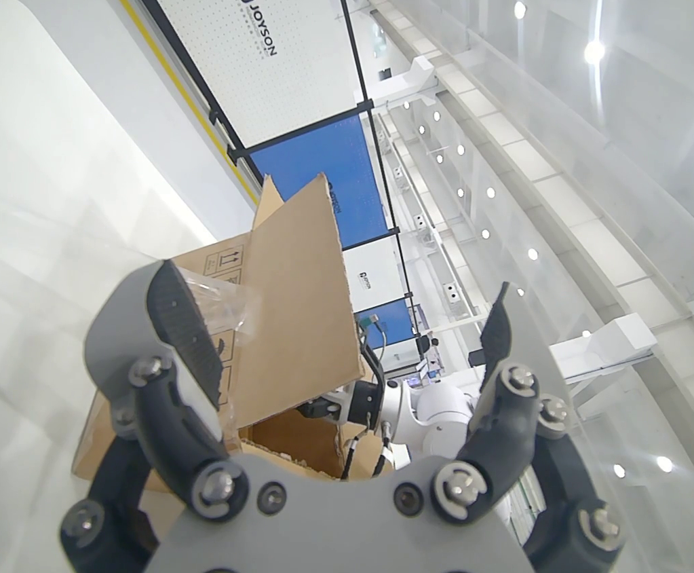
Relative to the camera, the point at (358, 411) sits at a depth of 423 mm.
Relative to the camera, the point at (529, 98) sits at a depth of 5447 mm.
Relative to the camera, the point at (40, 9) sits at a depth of 1039 mm.
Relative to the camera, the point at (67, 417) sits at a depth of 276 mm.
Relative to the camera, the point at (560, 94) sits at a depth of 4911 mm.
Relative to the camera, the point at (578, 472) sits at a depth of 73 mm.
